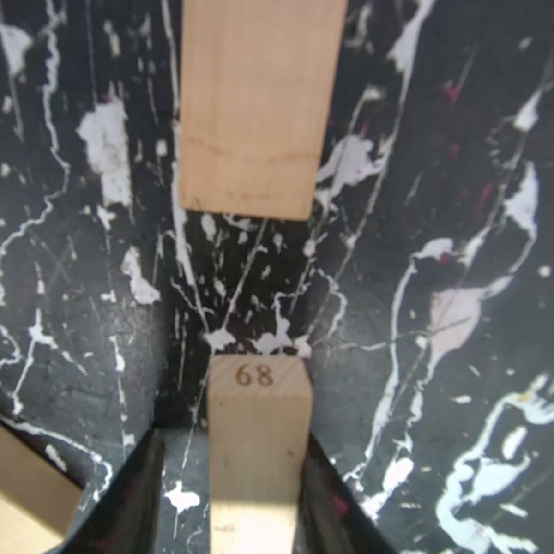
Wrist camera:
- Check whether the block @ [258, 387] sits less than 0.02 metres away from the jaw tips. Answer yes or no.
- No
